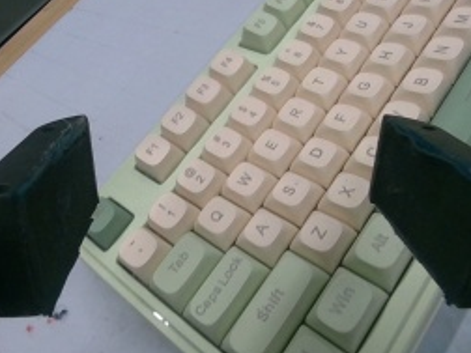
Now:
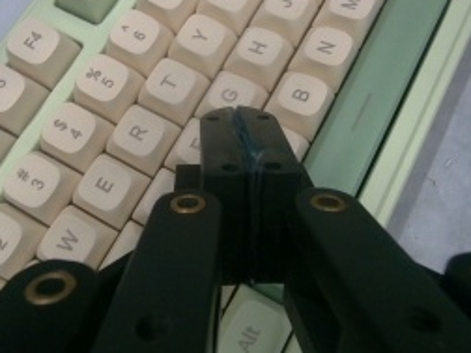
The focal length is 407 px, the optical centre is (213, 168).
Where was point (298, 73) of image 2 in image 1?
[419, 68]
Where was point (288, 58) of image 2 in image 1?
[412, 61]
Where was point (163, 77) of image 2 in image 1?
[314, 78]
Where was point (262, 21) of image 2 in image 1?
[389, 38]
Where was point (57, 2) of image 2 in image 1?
[240, 44]
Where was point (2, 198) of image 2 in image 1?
[201, 157]
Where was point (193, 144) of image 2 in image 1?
[336, 117]
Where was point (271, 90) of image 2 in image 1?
[399, 82]
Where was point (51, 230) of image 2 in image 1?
[233, 173]
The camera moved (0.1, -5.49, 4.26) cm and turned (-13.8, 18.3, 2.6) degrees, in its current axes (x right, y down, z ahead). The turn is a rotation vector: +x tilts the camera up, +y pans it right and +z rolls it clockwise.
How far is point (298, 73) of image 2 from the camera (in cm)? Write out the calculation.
Match in image 1: (419, 68)
Lens distortion: small
Without the rotation = (419, 68) rotated by (13.8, -18.3, -2.6) degrees = (278, -35)
Parallax in y = -35 - 73 = -108 px
Pixels from centre = -35 - 168 = -203 px
Depth = (focal length · move down - pixels from centre · move ahead) / parallax = (407 · (-5.49) - (-203) · 4.26) / (-108) = (-2234.43 - (-864.78)) / (-108) = -1369.65 / (-108) = 12.7 cm
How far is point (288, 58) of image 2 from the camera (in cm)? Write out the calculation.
Match in image 1: (412, 61)
Lens distortion: small
Without the rotation = (412, 61) rotated by (13.8, -18.3, -2.6) degrees = (272, -43)
Parallax in y = -43 - 58 = -101 px
Pixels from centre = -43 - 168 = -211 px
Depth = (focal length · move down - pixels from centre · move ahead) / parallax = (407 · (-5.49) - (-211) · 4.26) / (-101) = (-2234.43 - (-898.86)) / (-101) = -1335.57 / (-101) = 13.2 cm
